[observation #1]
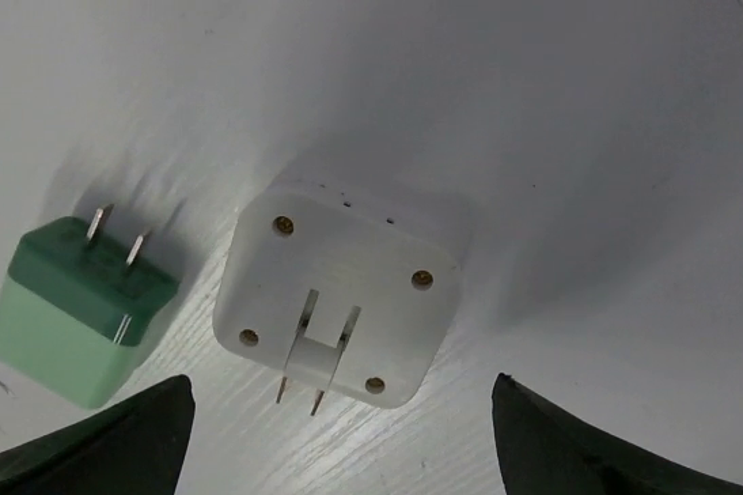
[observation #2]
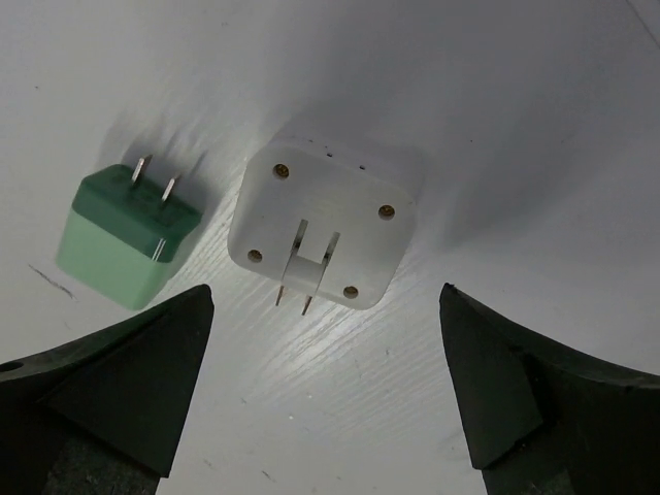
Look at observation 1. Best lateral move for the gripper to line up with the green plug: left.
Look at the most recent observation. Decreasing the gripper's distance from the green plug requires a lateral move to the left.
